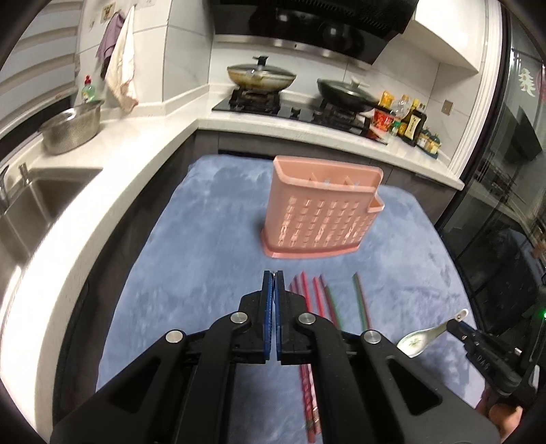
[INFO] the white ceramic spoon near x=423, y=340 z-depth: 24 cm.
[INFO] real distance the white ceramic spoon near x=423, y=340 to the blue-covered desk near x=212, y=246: 39 cm.
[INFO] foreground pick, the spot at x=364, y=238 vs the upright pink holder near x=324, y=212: The upright pink holder near x=324, y=212.
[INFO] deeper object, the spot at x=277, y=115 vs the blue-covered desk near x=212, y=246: The spot at x=277, y=115.
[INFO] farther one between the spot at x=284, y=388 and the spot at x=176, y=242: The spot at x=176, y=242.
